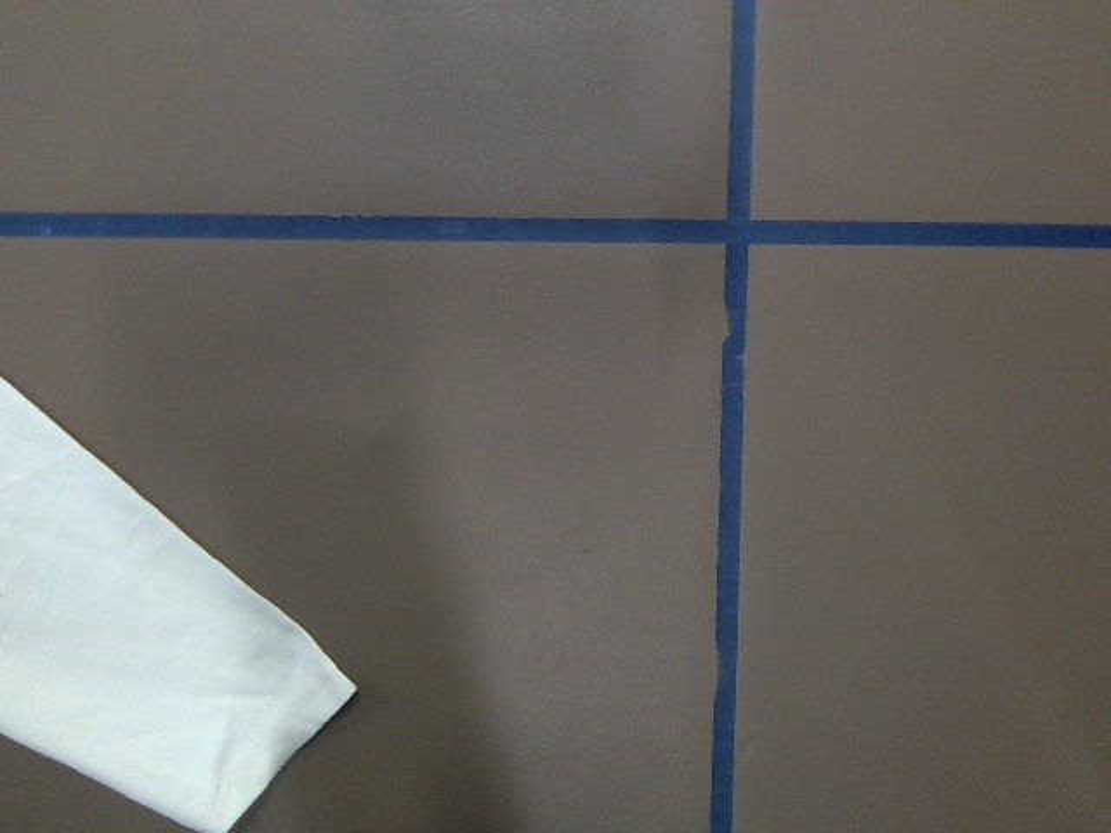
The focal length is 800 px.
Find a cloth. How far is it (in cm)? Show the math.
Position in the image: (151, 672)
Edges: (11, 734), (180, 532)
Span in pixels = √((180 - 11)² + (734 - 532)²) = 263 px
True span ≈ 11.4 cm
Depth = focal length · true span / span in pixels = 800 · 11.4 / 263 = 34.7 cm
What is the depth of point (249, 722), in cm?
34.7
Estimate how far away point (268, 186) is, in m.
0.33
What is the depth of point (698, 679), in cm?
35.8
